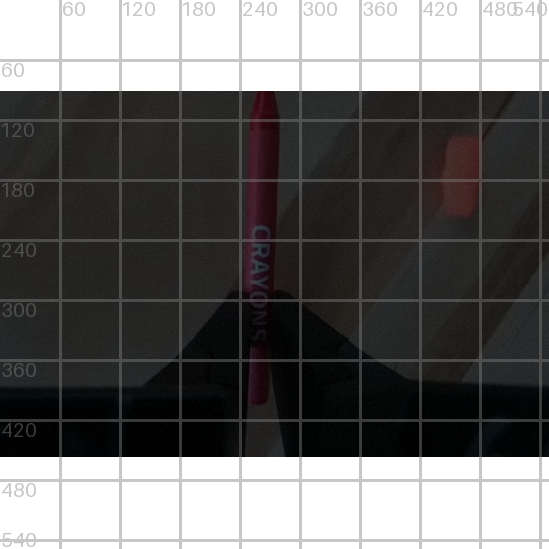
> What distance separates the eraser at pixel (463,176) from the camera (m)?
Depth: 0.128 m.
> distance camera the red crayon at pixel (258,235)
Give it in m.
Roughly 0.098 m from the viewpoint.
